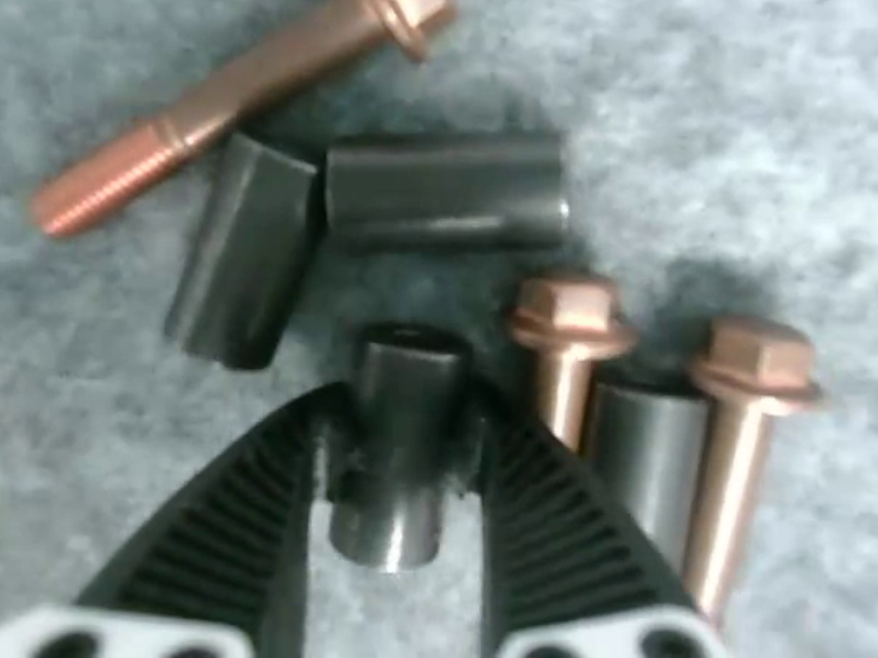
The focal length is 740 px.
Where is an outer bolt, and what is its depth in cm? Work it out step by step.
Position in the image: (563, 320)
Opposite edges: (538, 369), (635, 336)
Size in pixels = √((635 − 538)² + (369 − 336)²) = 102 px
True size ≈ 1.5 cm
Distance = focal length × true size / size in pixels = 740 × 1.5 / 102 = 10.9 cm
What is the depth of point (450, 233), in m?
0.103
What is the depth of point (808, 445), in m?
0.115
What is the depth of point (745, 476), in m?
0.109
